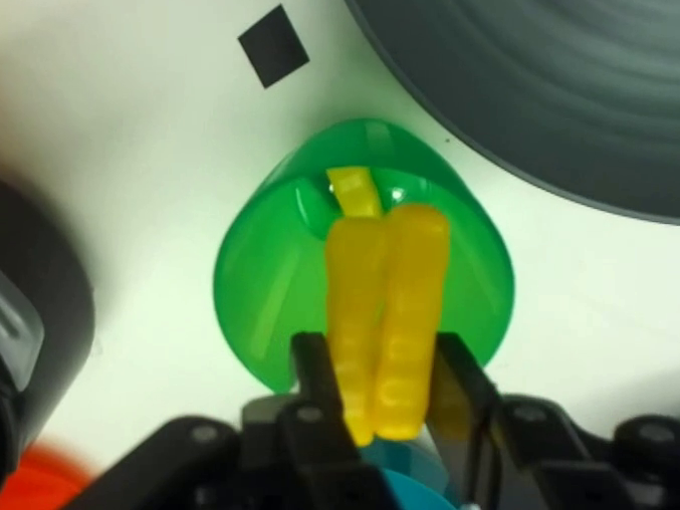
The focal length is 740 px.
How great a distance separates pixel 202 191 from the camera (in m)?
0.270

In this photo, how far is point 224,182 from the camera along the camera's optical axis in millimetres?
268

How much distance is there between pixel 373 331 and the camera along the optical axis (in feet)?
0.529

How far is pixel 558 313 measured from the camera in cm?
28.8

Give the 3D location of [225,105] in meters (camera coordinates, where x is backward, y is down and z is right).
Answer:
(-0.256, -0.052, -0.040)

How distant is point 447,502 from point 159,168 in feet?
0.566

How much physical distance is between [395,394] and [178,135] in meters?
0.141

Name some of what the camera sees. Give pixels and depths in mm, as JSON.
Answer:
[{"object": "green cup", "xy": [267, 278], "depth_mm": 207}]

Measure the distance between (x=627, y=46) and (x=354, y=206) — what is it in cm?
10.9

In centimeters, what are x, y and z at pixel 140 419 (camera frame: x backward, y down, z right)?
(-32.3, 7.5, -9.1)

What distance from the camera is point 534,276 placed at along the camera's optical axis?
11.06 inches

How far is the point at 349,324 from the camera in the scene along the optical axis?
0.160 m

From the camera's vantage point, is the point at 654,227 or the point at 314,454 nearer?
the point at 314,454

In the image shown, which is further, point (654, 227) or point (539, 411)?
point (654, 227)

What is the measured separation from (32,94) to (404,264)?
16.9cm

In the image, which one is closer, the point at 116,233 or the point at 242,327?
the point at 242,327

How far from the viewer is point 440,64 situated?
22.3cm

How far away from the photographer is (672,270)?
278 mm
